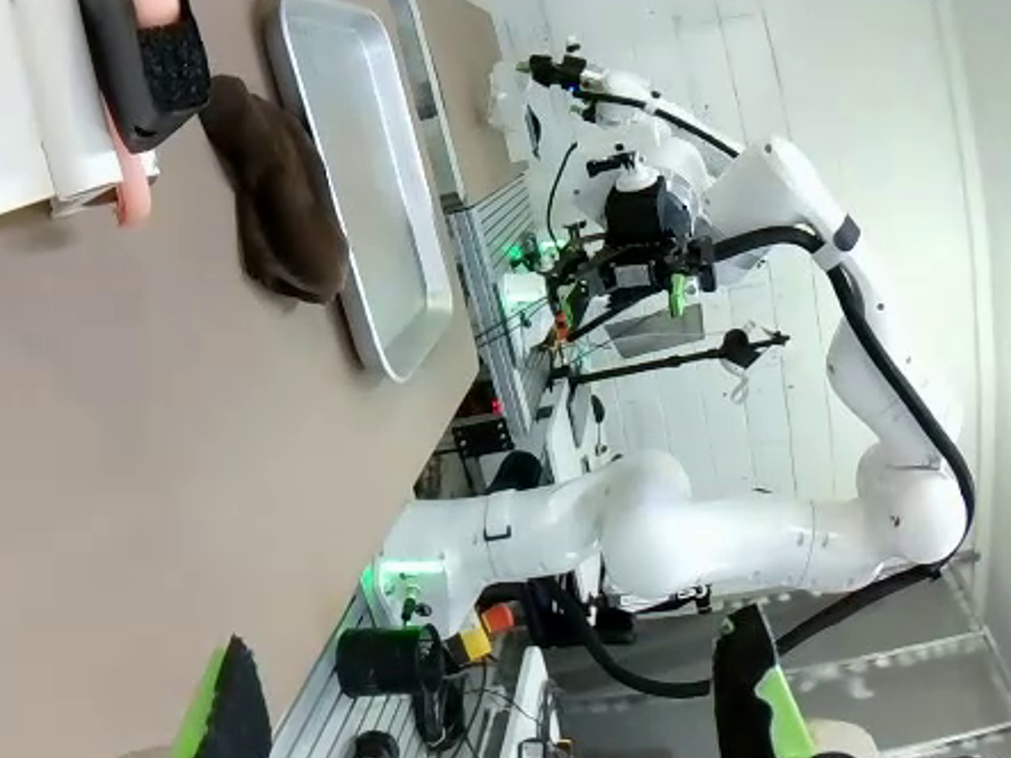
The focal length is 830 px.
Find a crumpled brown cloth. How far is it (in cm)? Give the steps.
Pixel: (272, 188)
Endpoints: (243, 80), (307, 301)
Apparent size = √((307 - 243)² + (301 - 80)²) = 230 px
Physical size ≈ 17.1 cm
Depth = focal length × physical size / apparent size = 830 × 17.1 / 230 = 61.7 cm
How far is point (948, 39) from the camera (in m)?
2.942
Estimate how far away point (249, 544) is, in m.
0.511
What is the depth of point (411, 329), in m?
0.856
